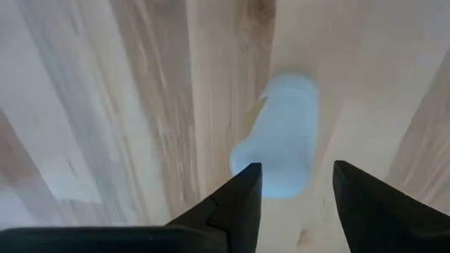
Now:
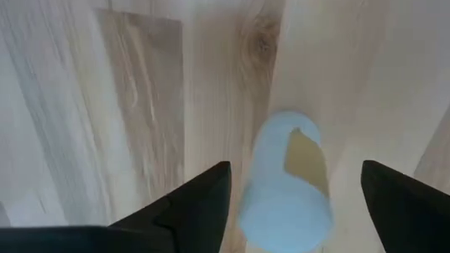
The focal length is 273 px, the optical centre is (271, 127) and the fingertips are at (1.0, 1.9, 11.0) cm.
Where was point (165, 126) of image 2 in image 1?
[175, 90]
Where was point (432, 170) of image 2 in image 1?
[425, 126]
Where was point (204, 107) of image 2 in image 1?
[210, 71]
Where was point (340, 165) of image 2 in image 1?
[337, 122]
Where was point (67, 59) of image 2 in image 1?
[80, 28]
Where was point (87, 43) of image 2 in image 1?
[97, 13]
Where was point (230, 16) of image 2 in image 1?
out of view
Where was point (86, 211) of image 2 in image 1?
[110, 173]
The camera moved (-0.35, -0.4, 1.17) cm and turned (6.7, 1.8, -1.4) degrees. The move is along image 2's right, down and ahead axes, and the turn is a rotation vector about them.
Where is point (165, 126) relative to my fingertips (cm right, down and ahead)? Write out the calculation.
Match in image 1: (175, 90)
Lens distortion: small
With the camera's turn undone = (175, 90) rotated by (-6.7, -1.8, 1.4) degrees = (167, 119)
Shift in y = 119 - 126 = -7 px, too small to triangulate
Depth by eye ~ 15.1 cm
Right of the camera = (x - centre x) * depth / focal length = (165 - 271) * 15.1 / 273 = -5.9 cm
Down from the camera = (y - centre y) * depth / focal length = (126 - 127) * 15.1 / 273 = -0.1 cm
From the fingertips = (right, down, depth) - fingertips = (-5.9, -0.1, 15.1) - (1.0, 1.9, 11.0) = (-6.9, -2.0, 4.1) cm
Would closing now pinch that exact spot? no
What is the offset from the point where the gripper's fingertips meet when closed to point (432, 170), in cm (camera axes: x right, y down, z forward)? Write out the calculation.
Match in image 1: (425, 126)
Lens distortion: small
With the camera's turn undone = (425, 126) rotated by (-6.7, -1.8, 1.4) degrees = (415, 161)
Shift in x = 415 - 432 = -17 px
Pixels from centre = 415 - 271 = 144 px
Depth = (focal length * move right - pixels from centre * move ahead) / shift = (273 * (-0.35) - 144 * 1.17) / (-17) = (-95.55 - 168.48) / (-17) = -264.03 / (-17) = 15.5 cm
Right of the camera ~ 9.3 cm
Down from the camera ~ 2.5 cm
From the fingertips = (right, down, depth) - fingertips = (9.3, 2.5, 15.5) - (1.0, 1.9, 11.0) = (8.3, 0.6, 4.5) cm
Would closing now pinch that exact spot? no
